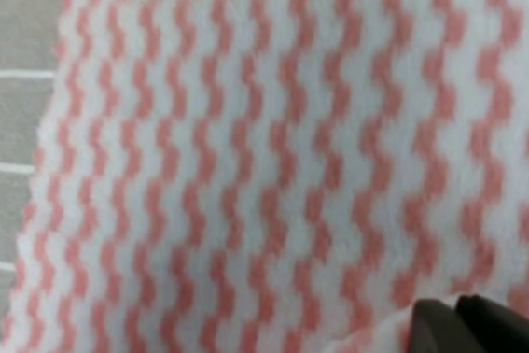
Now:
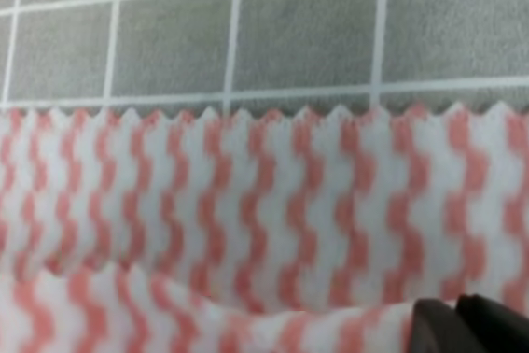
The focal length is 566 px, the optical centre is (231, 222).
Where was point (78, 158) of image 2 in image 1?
[158, 27]
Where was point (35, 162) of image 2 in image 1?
[114, 31]
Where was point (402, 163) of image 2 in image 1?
[494, 16]
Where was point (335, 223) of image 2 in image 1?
[423, 77]
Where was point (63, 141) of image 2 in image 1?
[143, 10]
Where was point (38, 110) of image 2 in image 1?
out of view
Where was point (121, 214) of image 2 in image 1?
[201, 78]
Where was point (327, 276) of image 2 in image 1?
[413, 128]
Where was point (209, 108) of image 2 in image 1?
out of view
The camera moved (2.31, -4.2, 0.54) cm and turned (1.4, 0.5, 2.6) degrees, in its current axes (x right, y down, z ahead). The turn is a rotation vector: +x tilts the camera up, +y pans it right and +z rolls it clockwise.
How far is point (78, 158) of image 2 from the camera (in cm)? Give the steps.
Same point in image 1: (158, 27)
Lens distortion: small
Without the rotation = (158, 27) rotated by (-1.4, -0.5, -2.6) degrees = (145, 46)
Parallax in y = 46 - 158 = -112 px
Pixels from centre = 46 - 222 = -176 px
Depth = (focal length * move down - pixels from centre * move ahead) / parallax = (566 * (-4.2) - (-176) * 0.54) / (-112) = (-2377.2 - (-95.04)) / (-112) = -2282.16 / (-112) = 20.4 cm
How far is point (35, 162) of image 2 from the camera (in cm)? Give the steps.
Same point in image 1: (114, 31)
Lens distortion: small
Without the rotation = (114, 31) rotated by (-1.4, -0.5, -2.6) degrees = (102, 51)
Parallax in y = 51 - 162 = -111 px
Pixels from centre = 51 - 222 = -171 px
Depth = (focal length * move down - pixels from centre * move ahead) / parallax = (566 * (-4.2) - (-171) * 0.54) / (-111) = (-2377.2 - (-92.34)) / (-111) = -2284.86 / (-111) = 20.6 cm
